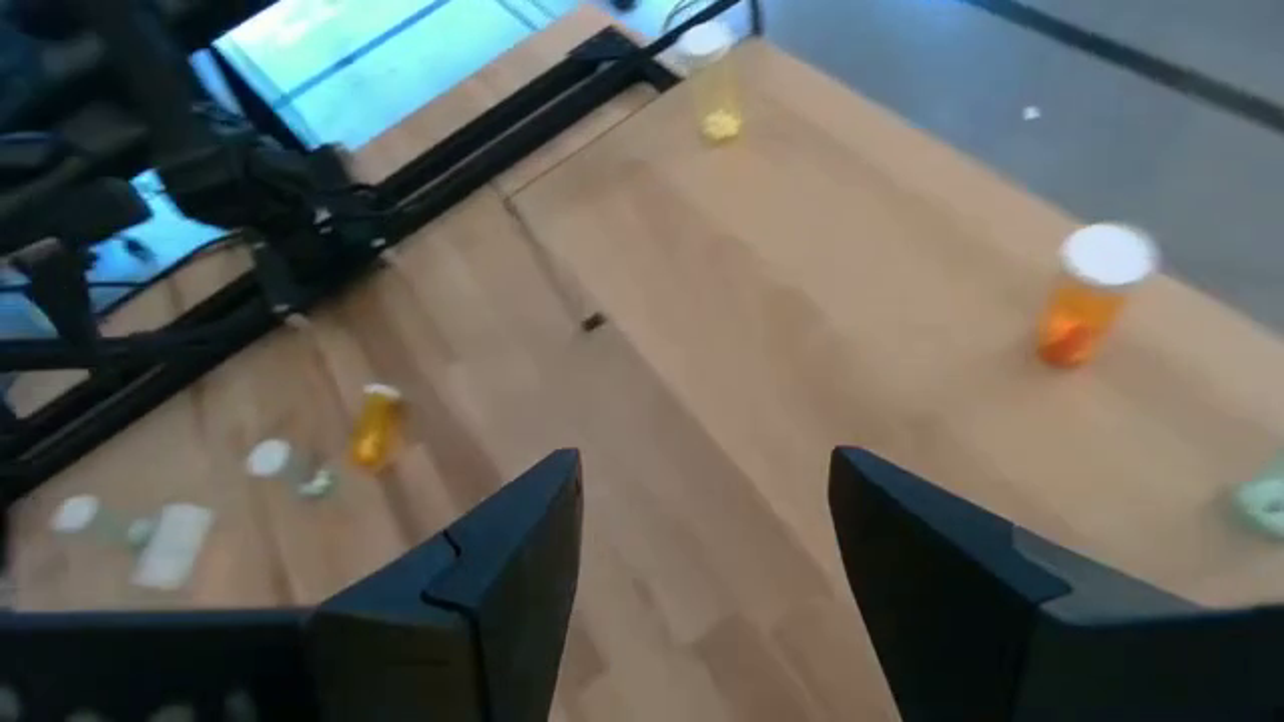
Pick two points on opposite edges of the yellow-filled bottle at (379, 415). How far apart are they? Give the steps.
Actual span ~ 6.6 cm
Opposite edges: (366, 467), (387, 386)
Span in the image = sqrt((387 - 366)**2 + (467 - 386)**2) = 84 px
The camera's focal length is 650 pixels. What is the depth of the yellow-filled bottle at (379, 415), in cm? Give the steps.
Distance = focal length * actual span / span in the image = 650 * 6.6 / 84 = 51.1 cm
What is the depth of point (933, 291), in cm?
29.7
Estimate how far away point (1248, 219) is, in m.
1.340
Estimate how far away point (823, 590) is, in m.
0.385
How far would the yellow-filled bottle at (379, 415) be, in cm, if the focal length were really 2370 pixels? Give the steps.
Distance = focal length * actual span / span in the image = 2370 * 6.6 / 84 = 186.2 cm
